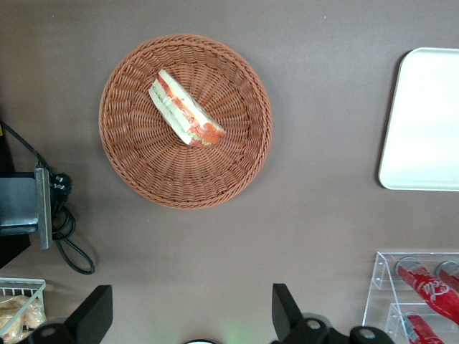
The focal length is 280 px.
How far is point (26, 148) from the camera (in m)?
0.528
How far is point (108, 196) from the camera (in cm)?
55.7
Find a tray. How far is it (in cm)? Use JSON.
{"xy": [423, 121], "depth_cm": 53.2}
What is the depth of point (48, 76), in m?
0.495
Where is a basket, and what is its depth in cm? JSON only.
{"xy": [186, 179], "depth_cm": 54.1}
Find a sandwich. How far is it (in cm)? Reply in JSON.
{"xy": [186, 107], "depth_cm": 41.9}
